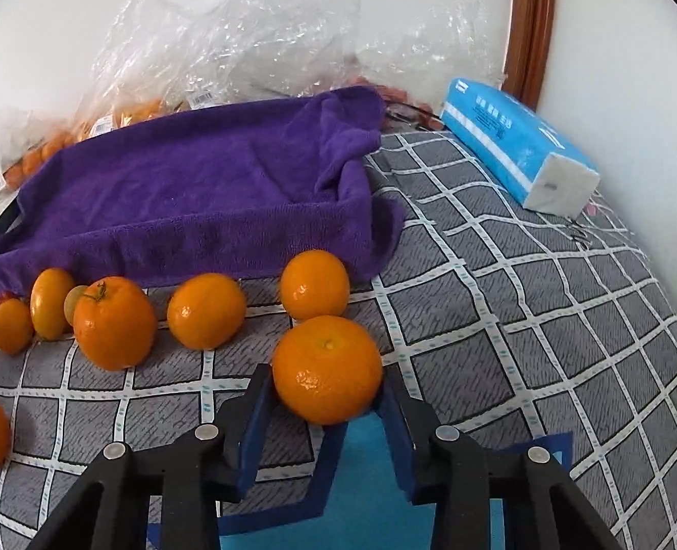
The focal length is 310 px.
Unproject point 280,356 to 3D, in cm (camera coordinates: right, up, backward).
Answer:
(-2.1, -2.9, -10.7)

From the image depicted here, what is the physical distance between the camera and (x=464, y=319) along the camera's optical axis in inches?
5.21

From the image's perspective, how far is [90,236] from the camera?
0.129m

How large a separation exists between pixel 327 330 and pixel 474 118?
24.8 cm

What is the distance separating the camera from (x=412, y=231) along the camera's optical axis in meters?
0.174

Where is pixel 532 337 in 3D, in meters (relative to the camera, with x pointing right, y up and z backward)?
(0.097, -0.029, -0.133)

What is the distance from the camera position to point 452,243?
175mm

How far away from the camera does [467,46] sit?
0.995ft

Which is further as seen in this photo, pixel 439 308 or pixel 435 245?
pixel 435 245

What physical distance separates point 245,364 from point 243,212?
0.225ft

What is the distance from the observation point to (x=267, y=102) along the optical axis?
0.276 m

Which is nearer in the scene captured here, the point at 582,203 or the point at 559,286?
the point at 559,286

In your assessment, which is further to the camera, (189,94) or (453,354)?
(189,94)

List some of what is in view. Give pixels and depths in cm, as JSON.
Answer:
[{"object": "blue tissue pack", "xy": [520, 151], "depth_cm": 19.7}, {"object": "towel", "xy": [178, 186], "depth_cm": 21.4}]

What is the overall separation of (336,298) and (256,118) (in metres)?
0.238

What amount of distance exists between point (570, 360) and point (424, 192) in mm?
153

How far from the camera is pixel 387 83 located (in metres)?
0.347

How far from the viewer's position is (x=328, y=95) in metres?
0.274
